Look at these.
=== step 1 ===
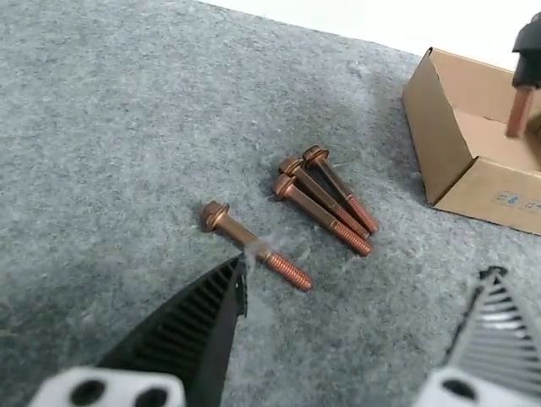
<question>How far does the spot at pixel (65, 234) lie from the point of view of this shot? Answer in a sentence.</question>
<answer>I'd say 204 mm.</answer>
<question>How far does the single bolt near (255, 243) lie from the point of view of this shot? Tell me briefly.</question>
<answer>Estimated at 228 mm.</answer>
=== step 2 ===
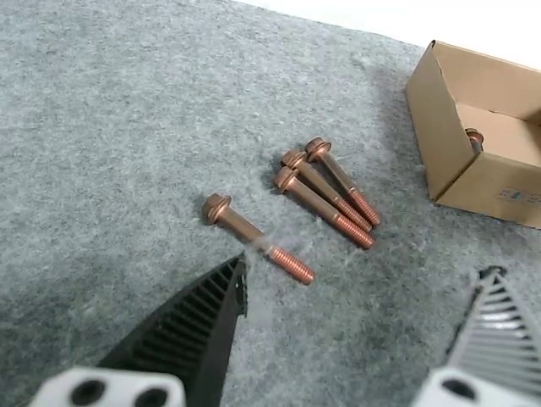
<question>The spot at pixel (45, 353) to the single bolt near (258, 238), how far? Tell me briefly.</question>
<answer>Looks like 117 mm.</answer>
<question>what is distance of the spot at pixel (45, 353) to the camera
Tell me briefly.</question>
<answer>Approximately 165 mm.</answer>
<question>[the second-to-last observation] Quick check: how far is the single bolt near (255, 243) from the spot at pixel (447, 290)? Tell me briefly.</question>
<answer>About 126 mm apart.</answer>
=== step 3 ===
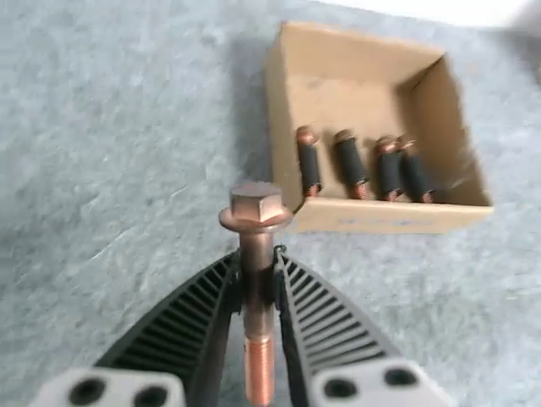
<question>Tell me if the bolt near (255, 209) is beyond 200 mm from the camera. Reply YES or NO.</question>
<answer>NO</answer>
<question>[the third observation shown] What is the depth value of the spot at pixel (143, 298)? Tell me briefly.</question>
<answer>Close to 237 mm.</answer>
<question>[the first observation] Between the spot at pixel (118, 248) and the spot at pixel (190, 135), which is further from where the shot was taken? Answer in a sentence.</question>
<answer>The spot at pixel (190, 135) lies farther out.</answer>
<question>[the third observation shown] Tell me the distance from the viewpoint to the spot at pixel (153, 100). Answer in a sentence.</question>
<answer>The depth is 300 mm.</answer>
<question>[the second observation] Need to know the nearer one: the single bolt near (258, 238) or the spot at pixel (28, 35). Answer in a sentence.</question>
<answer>The single bolt near (258, 238) sits closer.</answer>
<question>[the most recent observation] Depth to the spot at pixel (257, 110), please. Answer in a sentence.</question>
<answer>The depth is 324 mm.</answer>
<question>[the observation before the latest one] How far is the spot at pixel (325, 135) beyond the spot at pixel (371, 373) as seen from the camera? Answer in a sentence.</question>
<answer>The spot at pixel (325, 135) is 113 mm farther back.</answer>
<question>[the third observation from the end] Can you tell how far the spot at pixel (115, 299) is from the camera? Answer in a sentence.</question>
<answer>It's roughly 189 mm from the lens.</answer>
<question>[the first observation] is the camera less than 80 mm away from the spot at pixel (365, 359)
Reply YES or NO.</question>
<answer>NO</answer>
